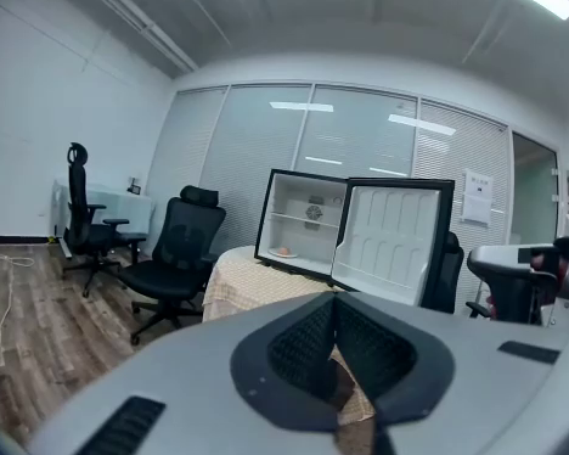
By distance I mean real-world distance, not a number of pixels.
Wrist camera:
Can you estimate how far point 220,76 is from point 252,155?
about 1.39 metres
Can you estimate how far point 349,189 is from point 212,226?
about 1.25 metres
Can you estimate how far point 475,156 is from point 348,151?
about 1.29 metres
